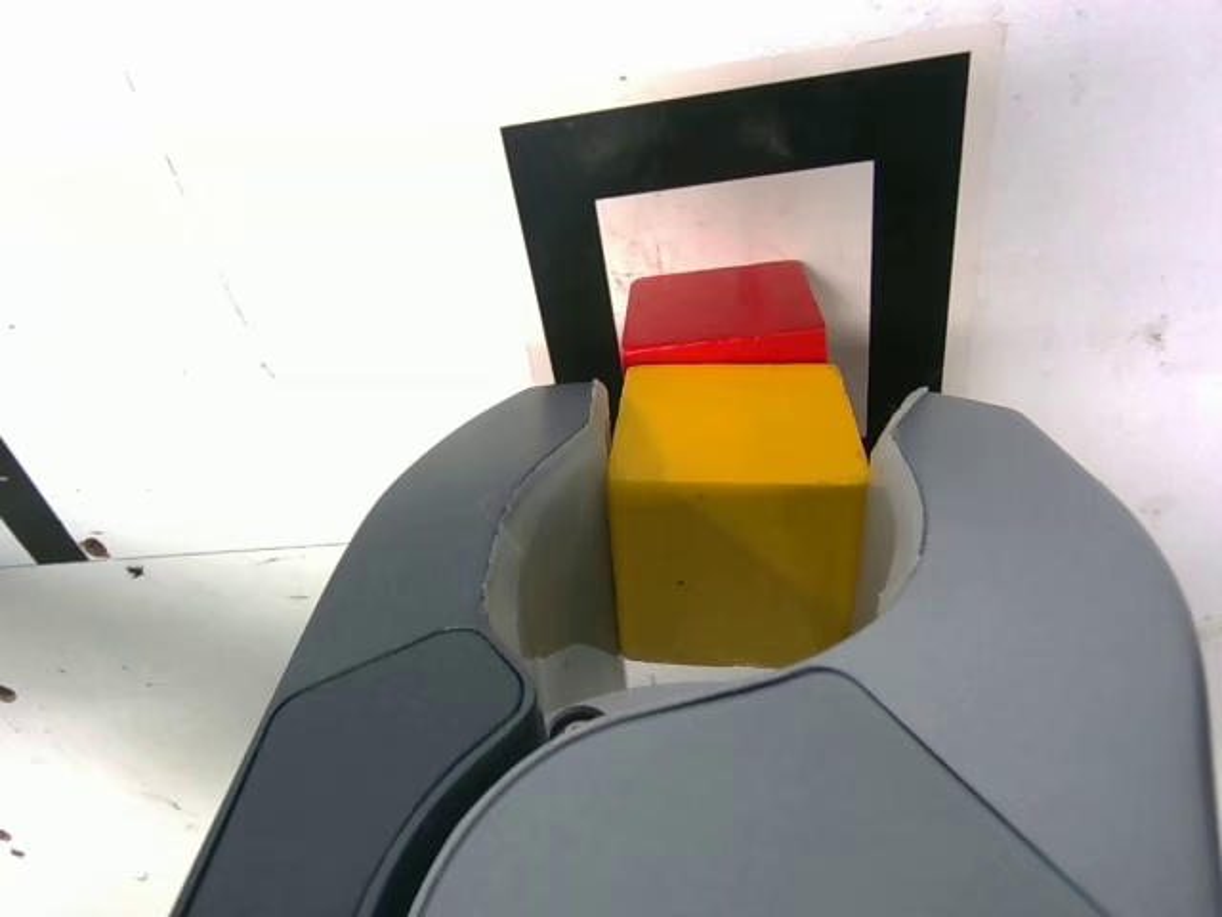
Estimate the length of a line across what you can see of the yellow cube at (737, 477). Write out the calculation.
Physical size ≈ 5.2 cm
Opposite edges: (737, 365), (737, 663)
Size in pixels = 663 − 365 = 298 px
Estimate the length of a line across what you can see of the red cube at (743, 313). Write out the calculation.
Physical size ≈ 3.9 cm
Opposite edges: (625, 319), (820, 310)
Size in pixels = √((820 − 625)² + (319 − 310)²) = 195 px
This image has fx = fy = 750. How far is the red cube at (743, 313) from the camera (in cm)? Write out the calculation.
Depth = focal length × physical size ÷ size in pixels = 750 × 3.9 ÷ 195 = 15.0 cm
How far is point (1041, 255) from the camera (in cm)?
16.8
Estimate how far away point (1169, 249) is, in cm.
16.5
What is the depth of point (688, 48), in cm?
15.1
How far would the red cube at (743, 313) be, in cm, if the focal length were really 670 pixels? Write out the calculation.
Depth = focal length × physical size ÷ size in pixels = 670 × 3.9 ÷ 195 = 13.4 cm
